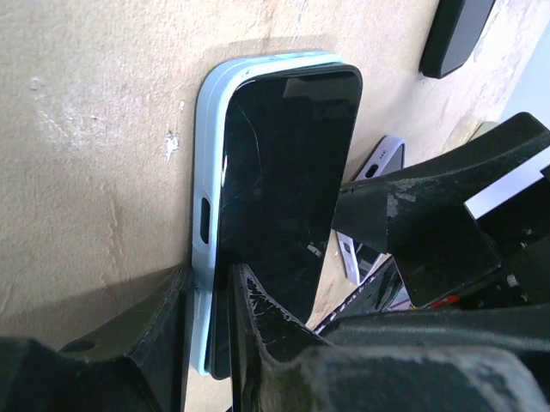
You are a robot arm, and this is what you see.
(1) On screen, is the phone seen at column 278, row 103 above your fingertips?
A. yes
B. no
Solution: A
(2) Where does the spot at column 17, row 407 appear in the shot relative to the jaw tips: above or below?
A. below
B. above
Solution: A
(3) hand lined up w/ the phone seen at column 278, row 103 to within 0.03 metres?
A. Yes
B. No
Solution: B
